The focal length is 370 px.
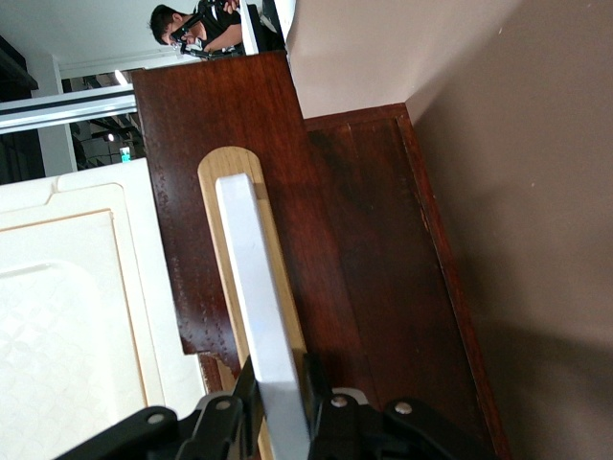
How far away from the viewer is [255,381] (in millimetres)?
134

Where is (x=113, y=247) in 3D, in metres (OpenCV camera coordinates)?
(-0.143, 0.009, 0.270)

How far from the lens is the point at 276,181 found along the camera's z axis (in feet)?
0.579

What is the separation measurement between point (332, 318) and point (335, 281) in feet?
0.056

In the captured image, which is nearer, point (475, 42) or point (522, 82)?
point (522, 82)

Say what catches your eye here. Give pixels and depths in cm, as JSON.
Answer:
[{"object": "pale wood strip", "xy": [217, 230], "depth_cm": 16.0}]

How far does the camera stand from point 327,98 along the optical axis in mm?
537

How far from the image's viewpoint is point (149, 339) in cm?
26.4

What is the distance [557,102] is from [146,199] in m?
0.262

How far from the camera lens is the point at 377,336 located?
0.280 metres

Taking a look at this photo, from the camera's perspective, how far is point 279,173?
0.177 metres

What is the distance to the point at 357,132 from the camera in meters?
0.301

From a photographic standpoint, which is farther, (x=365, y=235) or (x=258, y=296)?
(x=365, y=235)

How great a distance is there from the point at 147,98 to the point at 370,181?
0.174 m

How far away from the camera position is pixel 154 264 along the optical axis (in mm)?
271

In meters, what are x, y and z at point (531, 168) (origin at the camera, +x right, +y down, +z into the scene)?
(0.118, -0.036, 0.196)

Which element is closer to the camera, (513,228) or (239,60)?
(239,60)

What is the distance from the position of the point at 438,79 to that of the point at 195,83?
0.556ft
